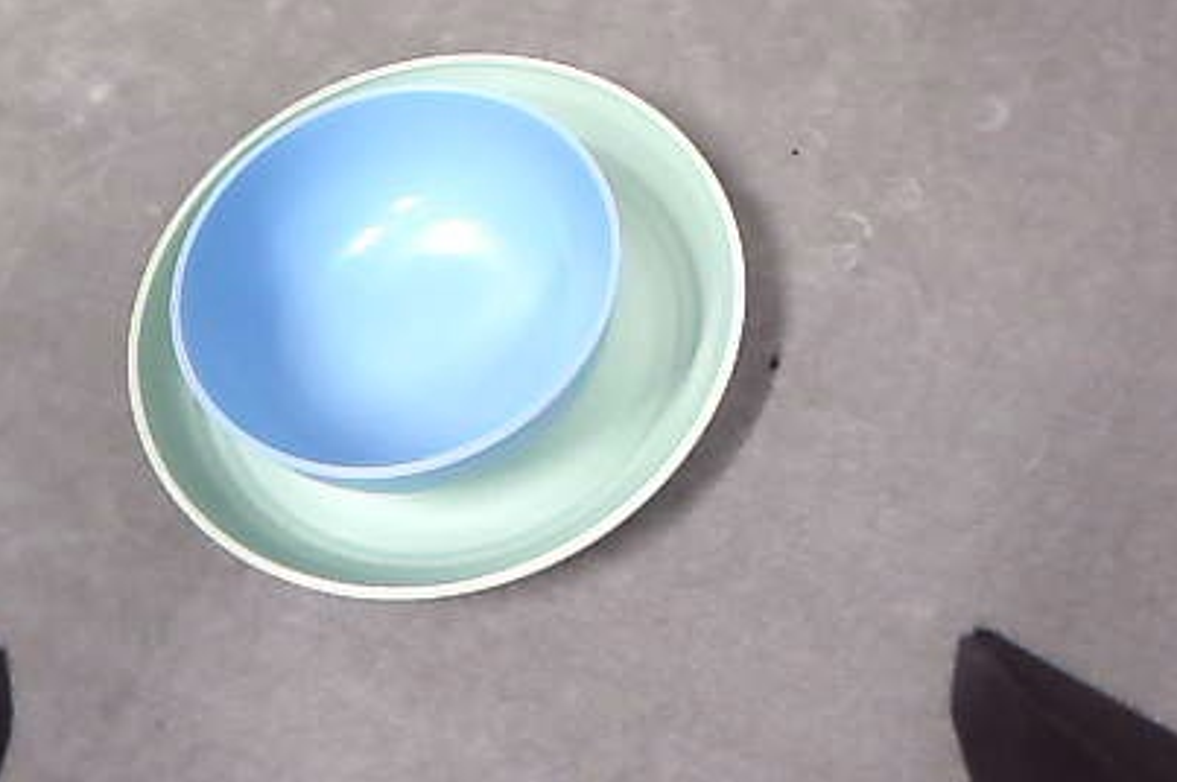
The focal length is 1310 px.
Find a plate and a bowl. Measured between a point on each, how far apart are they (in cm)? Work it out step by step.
Plate: pixel (646, 409), depth ~ 41.5 cm
Bowl: pixel (392, 278), depth ~ 45.4 cm
Gap in the image plane ~ 9.4 cm
Depth gap = 45.4 - 41.5 = 3.9 cm
Distance = sqrt(gap in the image plane**2 + depth gap**2) = sqrt(9.4**2 + 3.9**2) = 10.2 cm
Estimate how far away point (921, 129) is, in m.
0.444
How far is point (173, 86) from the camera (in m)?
0.518
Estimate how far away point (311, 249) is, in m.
0.448
